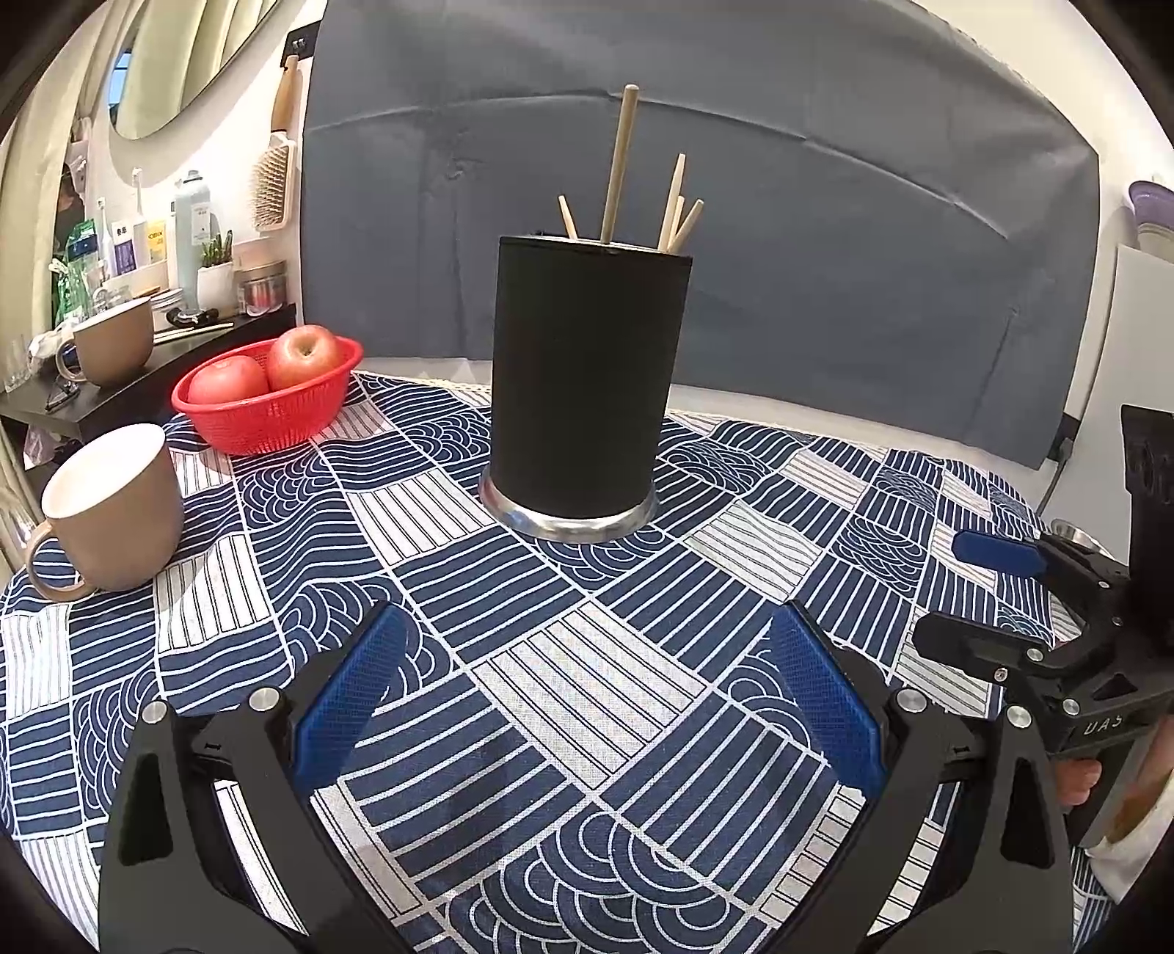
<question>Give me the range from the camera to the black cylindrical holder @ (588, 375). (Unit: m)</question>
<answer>It's roughly 0.216 metres from the lens.</answer>
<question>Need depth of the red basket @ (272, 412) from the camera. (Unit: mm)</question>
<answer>Somewhere near 263 millimetres.</answer>
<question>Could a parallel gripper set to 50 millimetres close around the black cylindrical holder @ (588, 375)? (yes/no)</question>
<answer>no</answer>
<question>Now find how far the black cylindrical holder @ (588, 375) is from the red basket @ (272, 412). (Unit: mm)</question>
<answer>229 millimetres</answer>
